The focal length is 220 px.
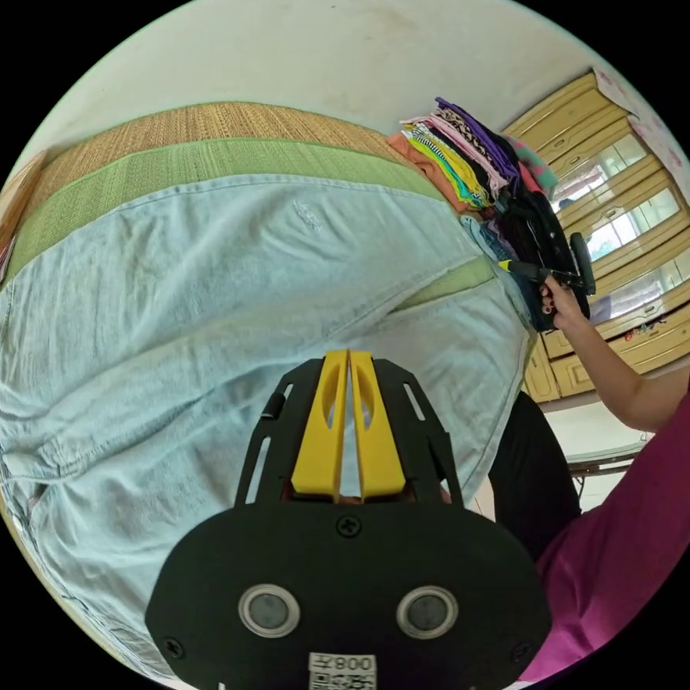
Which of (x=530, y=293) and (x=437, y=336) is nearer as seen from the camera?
(x=437, y=336)

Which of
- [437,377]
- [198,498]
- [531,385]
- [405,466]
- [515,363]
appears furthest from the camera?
[531,385]

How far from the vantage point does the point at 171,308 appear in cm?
22.0

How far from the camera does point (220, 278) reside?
26.4 centimetres

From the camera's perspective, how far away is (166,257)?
228 mm

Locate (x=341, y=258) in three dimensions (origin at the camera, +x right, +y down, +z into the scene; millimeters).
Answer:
(-7, -153, 371)

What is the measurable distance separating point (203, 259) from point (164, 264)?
0.056 m

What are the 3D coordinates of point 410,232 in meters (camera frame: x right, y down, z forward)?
(0.172, -0.301, 0.529)

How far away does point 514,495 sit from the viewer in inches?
15.97

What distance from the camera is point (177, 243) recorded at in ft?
0.794

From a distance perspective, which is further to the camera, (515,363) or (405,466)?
(515,363)

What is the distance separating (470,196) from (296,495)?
3.890 ft

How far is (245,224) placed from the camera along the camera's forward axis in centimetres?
30.2

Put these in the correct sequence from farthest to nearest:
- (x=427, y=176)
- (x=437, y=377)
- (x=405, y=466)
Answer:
(x=427, y=176), (x=437, y=377), (x=405, y=466)

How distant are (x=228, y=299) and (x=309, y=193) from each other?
0.295m

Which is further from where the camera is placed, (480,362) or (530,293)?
(530,293)

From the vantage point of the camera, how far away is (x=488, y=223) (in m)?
0.712

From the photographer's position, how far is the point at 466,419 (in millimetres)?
381

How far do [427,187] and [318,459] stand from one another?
107.2 centimetres

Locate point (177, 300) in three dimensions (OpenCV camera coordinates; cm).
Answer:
(-20.9, -5.9, 22.7)

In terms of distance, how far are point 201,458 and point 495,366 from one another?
63.1 cm

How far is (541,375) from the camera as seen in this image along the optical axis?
162.9 centimetres

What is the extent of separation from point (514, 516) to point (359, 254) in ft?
2.534
